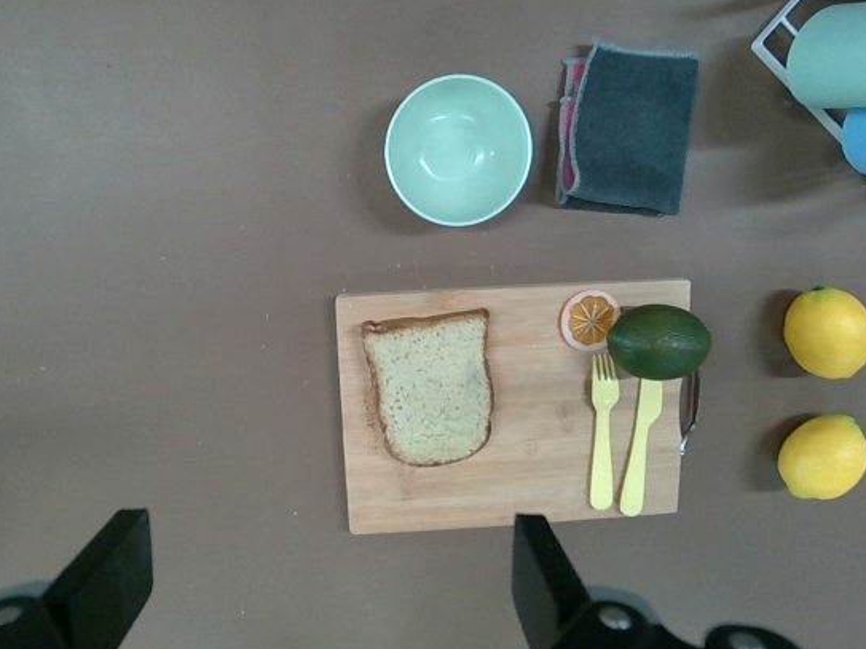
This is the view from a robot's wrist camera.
Not the length, the width: how wide is the blue bowl at <458, 141>?
A. 37.3 cm
B. 6.8 cm
C. 21.1 cm
D. 12.0 cm
D
i need the depth for the cutting board at <531, 464>
A. 37.1 cm
B. 154.6 cm
C. 59.7 cm
D. 96.1 cm
C
Could you estimate how far the blue bowl at <458, 141> is from the camera?
A. 29.9 cm
B. 53.7 cm
B
